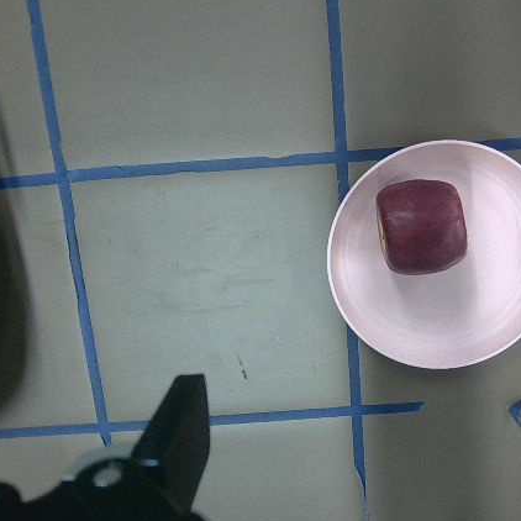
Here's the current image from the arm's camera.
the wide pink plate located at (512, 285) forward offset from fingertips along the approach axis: 34.6 centimetres
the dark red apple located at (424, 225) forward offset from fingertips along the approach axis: 27.1 centimetres
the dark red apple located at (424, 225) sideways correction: 4.5 centimetres to the right
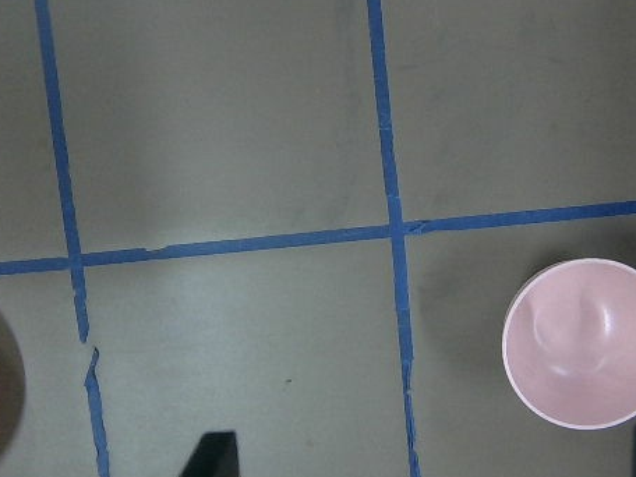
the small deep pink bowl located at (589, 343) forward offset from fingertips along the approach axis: 32.6 centimetres
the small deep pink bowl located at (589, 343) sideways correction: 14.1 centimetres to the right
